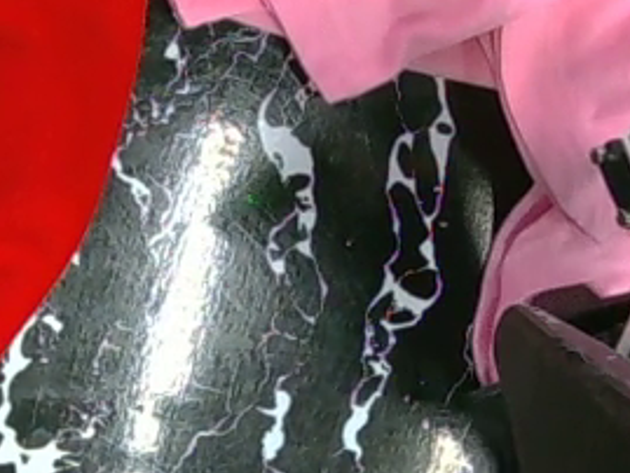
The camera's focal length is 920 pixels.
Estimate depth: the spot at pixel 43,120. 211 millimeters
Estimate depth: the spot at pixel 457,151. 359 millimeters
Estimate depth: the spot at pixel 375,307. 362 millimeters
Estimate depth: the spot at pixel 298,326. 354 millimeters
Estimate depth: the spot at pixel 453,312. 373 millimeters
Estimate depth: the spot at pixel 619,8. 327 millimeters
